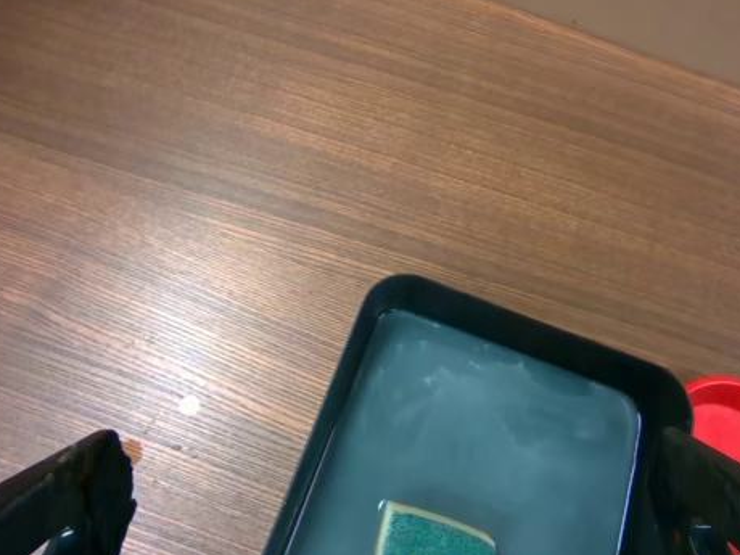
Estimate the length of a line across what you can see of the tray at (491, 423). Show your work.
Actual span ≈ 18.6 cm
Edge pixels: (320, 411), (646, 533)
Span in pixels = √((646 − 320)² + (533 − 411)²) = 348 px
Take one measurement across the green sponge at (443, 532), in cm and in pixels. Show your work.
Actual span ≈ 4.9 cm
Edge pixels: (380, 532), (480, 532)
Span in pixels = 480 − 380 = 100 px
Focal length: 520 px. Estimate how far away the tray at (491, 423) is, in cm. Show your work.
Distance = focal length × actual span ÷ span in pixels = 520 × 18.6 ÷ 348 = 27.8 cm
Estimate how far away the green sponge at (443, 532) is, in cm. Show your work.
Distance = focal length × actual span ÷ span in pixels = 520 × 4.9 ÷ 100 = 25.5 cm
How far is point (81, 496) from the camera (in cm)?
8.2
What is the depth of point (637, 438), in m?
0.305
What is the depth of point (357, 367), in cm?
30.6
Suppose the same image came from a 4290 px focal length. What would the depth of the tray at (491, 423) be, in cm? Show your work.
Distance = focal length × actual span ÷ span in pixels = 4290 × 18.6 ÷ 348 = 229.3 cm
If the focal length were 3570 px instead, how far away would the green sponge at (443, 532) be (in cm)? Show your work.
Distance = focal length × actual span ÷ span in pixels = 3570 × 4.9 ÷ 100 = 174.9 cm
